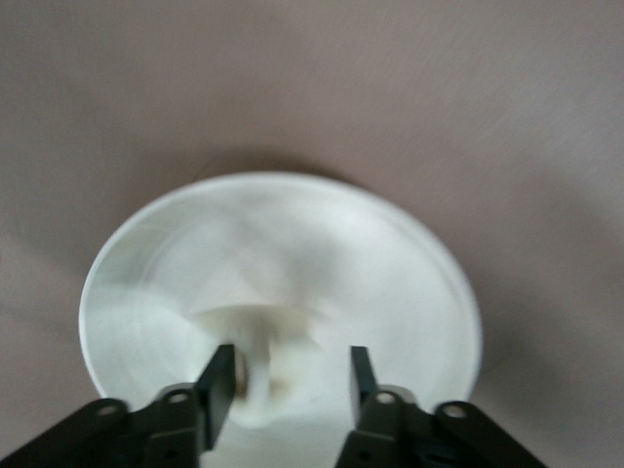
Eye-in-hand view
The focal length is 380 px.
Depth to the spot at pixel 101,409, please. Measure in mm. Answer in JSON. Answer: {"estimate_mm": 107}
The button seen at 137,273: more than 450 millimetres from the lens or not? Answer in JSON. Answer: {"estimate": null}
Give the pixel coordinates of the plate. Answer in JSON. Answer: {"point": [390, 263]}
Verify: the spot at pixel 499,298 has smaller depth from the camera than the spot at pixel 68,23. Answer in JSON. Answer: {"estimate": false}
